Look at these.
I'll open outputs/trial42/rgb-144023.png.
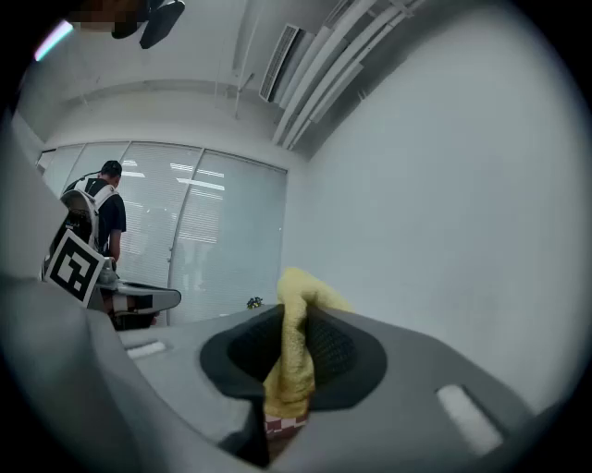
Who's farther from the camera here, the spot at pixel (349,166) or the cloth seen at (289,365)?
the spot at pixel (349,166)

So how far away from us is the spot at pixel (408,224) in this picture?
61.4cm

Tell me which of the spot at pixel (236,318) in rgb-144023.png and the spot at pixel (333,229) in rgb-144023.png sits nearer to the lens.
the spot at pixel (236,318) in rgb-144023.png

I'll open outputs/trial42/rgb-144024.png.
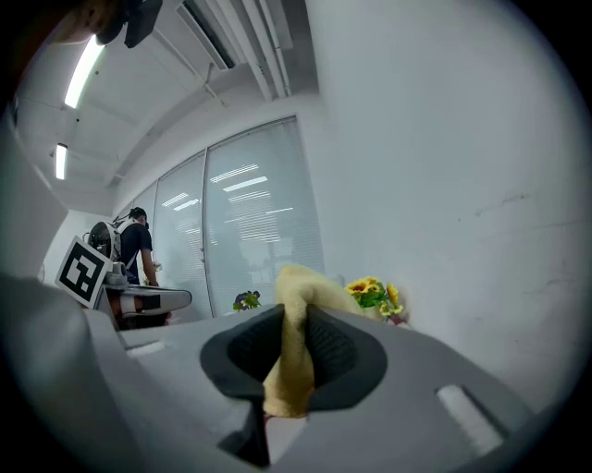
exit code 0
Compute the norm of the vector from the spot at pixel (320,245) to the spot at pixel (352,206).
35.7cm

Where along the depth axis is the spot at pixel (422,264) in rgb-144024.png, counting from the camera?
28.9cm

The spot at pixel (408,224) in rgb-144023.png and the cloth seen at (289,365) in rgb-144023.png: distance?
80.4cm

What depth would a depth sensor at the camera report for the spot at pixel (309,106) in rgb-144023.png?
117.6cm

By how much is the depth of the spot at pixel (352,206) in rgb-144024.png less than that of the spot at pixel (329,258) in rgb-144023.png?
23.2cm

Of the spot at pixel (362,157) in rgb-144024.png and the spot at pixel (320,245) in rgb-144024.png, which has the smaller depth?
the spot at pixel (362,157) in rgb-144024.png

